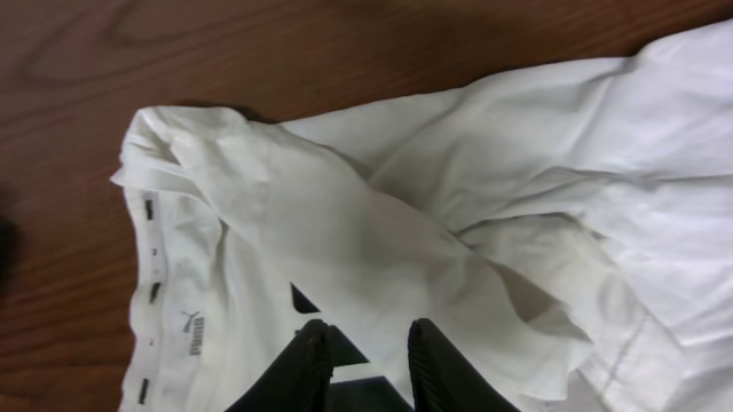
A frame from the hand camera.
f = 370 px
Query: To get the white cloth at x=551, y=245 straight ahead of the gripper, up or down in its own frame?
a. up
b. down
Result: b
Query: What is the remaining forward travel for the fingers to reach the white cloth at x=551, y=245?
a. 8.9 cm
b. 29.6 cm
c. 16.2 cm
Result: a
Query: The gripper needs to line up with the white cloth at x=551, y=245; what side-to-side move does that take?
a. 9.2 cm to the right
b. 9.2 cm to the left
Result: a
